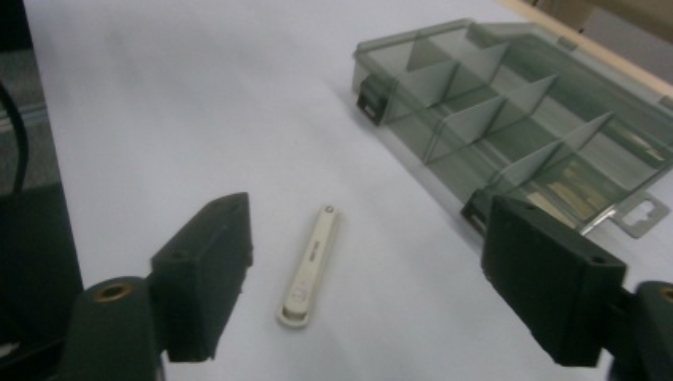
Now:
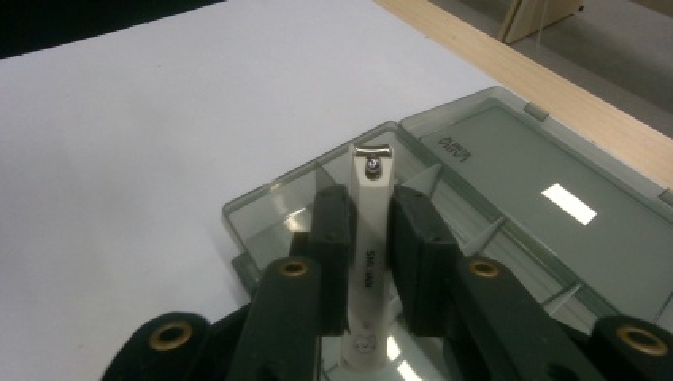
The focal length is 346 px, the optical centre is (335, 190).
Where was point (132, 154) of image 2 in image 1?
[253, 30]
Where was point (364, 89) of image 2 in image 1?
[430, 16]
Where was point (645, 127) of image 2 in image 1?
[647, 74]
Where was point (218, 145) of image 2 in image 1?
[321, 34]
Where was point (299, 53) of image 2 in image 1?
out of view
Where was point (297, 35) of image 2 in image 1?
out of view
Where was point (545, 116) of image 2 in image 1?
[574, 47]
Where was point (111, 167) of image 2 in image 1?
[239, 36]
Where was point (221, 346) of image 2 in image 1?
on the gripper
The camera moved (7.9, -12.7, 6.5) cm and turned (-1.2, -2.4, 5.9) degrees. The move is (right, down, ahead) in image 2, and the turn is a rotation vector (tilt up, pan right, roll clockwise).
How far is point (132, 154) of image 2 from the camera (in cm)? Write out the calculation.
Same point in image 1: (253, 30)
Lens distortion: small
Corrected for the turn = (253, 30) rotated by (1.2, 2.4, -5.9) degrees = (251, 31)
Parallax in y = 31 − 154 = -123 px
Pixels from centre = 31 − 190 = -159 px
Depth = (focal length × move down − pixels from centre × move ahead) / parallax = (346 × (-12.7) − (-159) × 6.5) / (-123) = (-4394.2 − (-1033.5)) / (-123) = -3360.7 / (-123) = 27.3 cm
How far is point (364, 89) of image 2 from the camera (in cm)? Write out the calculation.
Same point in image 1: (430, 16)
Lens distortion: small
Corrected for the turn = (430, 16) rotated by (1.2, 2.4, -5.9) degrees = (428, -5)
Parallax in y = -5 − 89 = -94 px
Pixels from centre = -5 − 190 = -195 px
Depth = (focal length × move down − pixels from centre × move ahead) / parallax = (346 × (-12.7) − (-195) × 6.5) / (-94) = (-4394.2 − (-1267.5)) / (-94) = -3126.7 / (-94) = 33.3 cm
